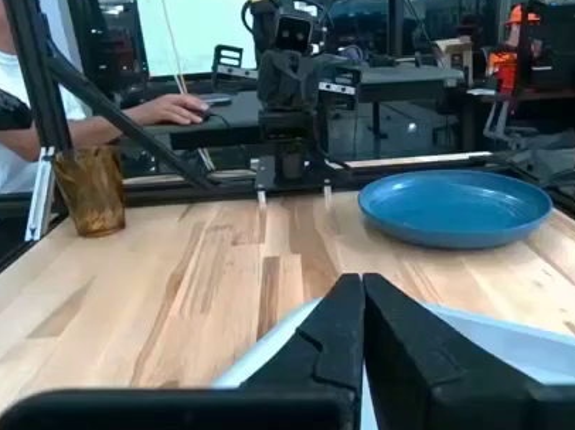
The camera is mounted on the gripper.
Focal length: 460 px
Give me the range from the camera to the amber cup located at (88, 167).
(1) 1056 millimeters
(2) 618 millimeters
2
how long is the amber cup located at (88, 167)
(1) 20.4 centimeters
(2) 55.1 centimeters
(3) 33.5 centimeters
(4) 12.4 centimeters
4
